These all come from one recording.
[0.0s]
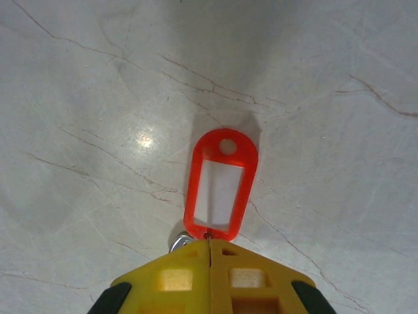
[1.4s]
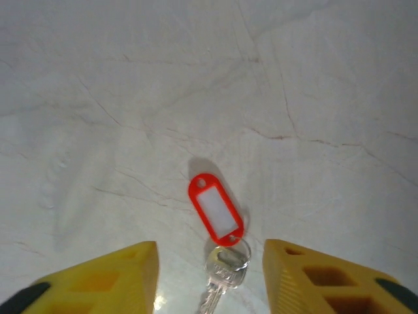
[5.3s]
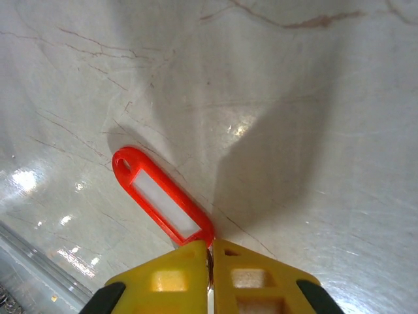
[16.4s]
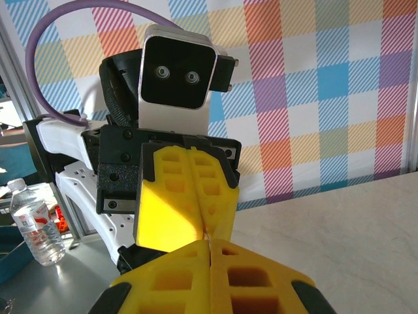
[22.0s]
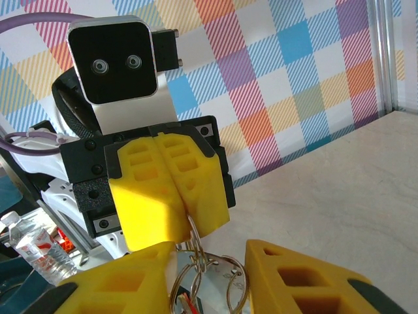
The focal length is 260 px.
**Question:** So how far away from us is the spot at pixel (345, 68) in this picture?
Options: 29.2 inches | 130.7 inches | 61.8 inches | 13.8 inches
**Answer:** 29.2 inches

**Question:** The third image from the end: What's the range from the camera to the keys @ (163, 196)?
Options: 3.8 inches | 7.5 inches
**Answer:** 3.8 inches

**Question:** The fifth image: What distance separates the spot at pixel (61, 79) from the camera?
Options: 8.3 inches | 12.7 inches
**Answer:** 8.3 inches

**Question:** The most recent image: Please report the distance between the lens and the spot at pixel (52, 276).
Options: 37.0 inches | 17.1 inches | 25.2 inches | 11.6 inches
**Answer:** 25.2 inches

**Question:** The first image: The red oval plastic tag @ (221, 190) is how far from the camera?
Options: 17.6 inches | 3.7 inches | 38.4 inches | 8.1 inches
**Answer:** 3.7 inches

